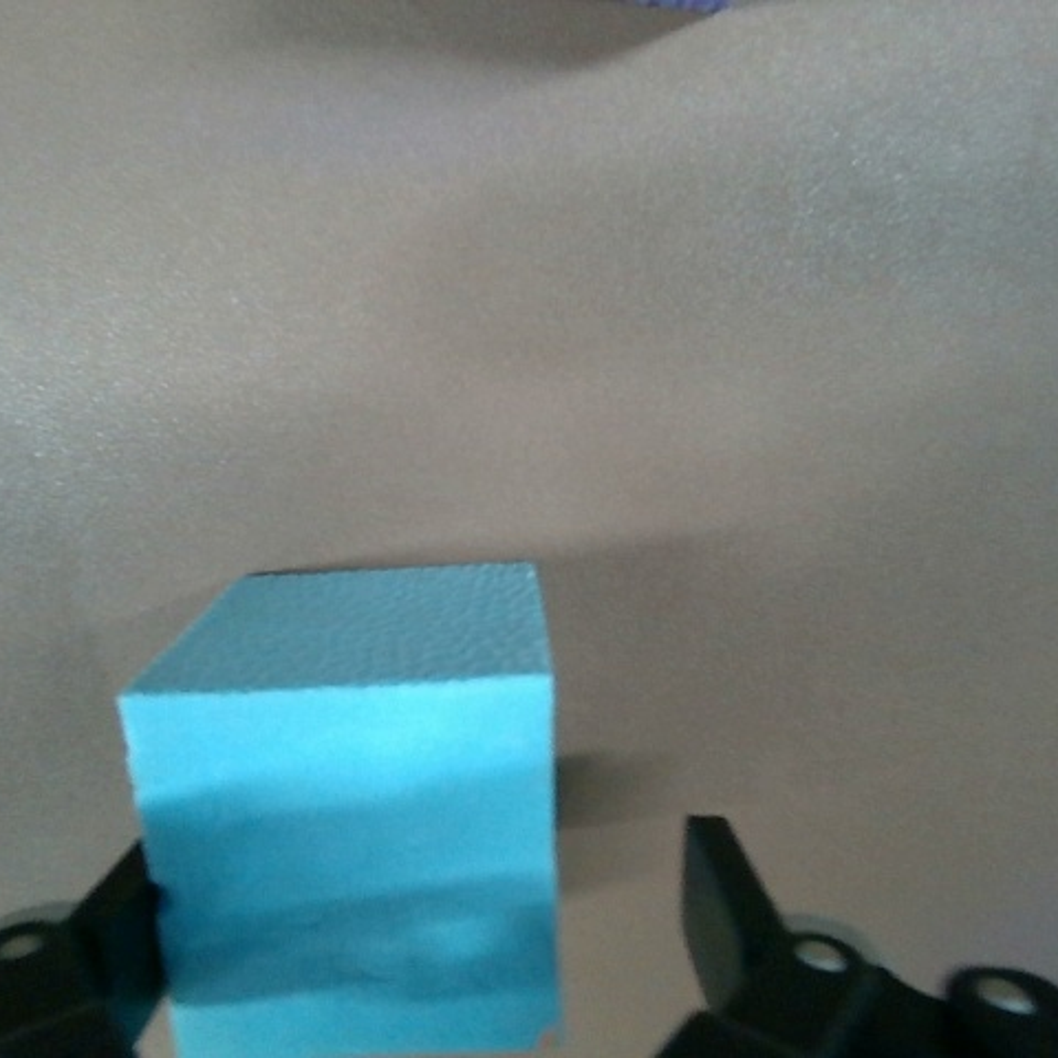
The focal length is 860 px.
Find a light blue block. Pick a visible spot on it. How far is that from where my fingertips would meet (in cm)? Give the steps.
Where the fingertips would meet: at (447, 861), depth ≈ 16.4 cm
Light blue block: at (340, 739), depth ≈ 11.6 cm
Ahead = object depth - fingertip depth = 11.6 - 16.4 = -4.8 cm
Right of the fingertips ≈ -1.1 cm
Down from the fingertips ≈ -3.5 cm
Total distance = √(ahead² + right² + down²) = √((-4.8)² + (-1.1)² + (-3.5)²) = 6.0 cm
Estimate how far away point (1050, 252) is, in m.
0.15
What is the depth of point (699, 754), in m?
0.18
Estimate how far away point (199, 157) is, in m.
0.15
